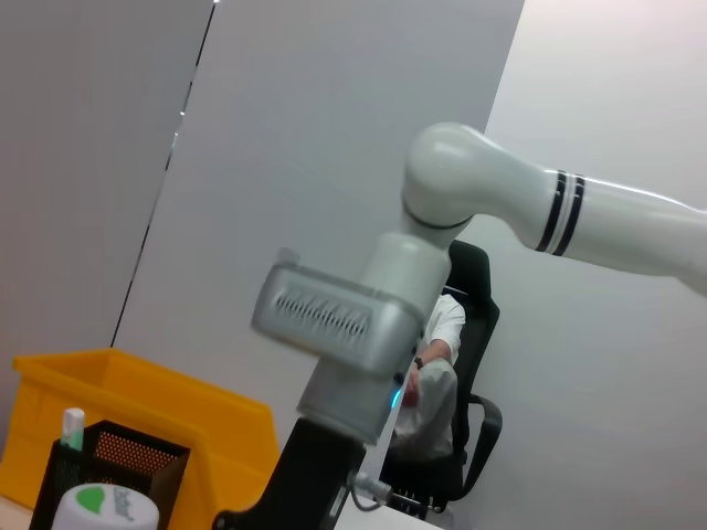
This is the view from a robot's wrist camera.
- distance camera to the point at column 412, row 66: 0.89 metres.
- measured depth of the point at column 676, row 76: 2.34 metres.
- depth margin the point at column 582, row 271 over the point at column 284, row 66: 1.71 metres.
